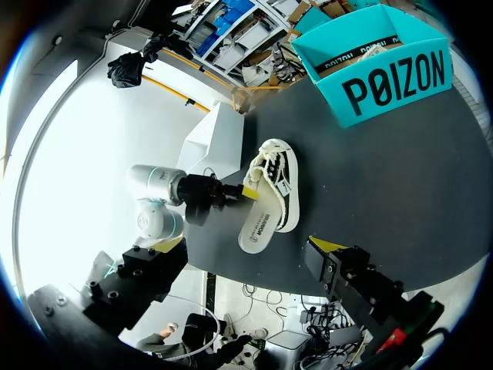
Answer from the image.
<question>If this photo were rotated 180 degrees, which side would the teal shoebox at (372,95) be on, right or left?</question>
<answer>left</answer>
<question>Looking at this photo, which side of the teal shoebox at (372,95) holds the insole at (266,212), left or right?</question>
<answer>left</answer>
